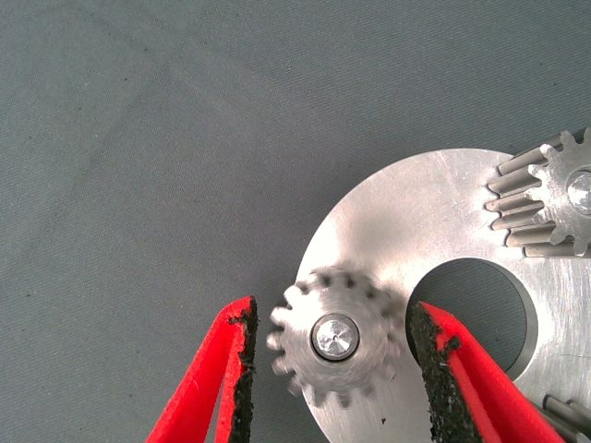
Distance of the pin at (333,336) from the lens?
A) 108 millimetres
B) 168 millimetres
A)
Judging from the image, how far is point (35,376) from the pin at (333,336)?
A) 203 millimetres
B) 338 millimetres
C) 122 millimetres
C)
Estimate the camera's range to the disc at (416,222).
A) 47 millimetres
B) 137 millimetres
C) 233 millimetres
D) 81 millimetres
B)
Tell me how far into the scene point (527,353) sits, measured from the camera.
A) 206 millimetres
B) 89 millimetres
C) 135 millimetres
C)
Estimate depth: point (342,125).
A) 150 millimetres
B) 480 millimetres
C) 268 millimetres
A)
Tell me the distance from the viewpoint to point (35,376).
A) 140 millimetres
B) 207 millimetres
A)
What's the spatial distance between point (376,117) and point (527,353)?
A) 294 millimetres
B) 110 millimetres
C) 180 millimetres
B)
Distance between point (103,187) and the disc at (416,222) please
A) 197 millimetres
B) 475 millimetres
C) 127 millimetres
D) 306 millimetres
C)
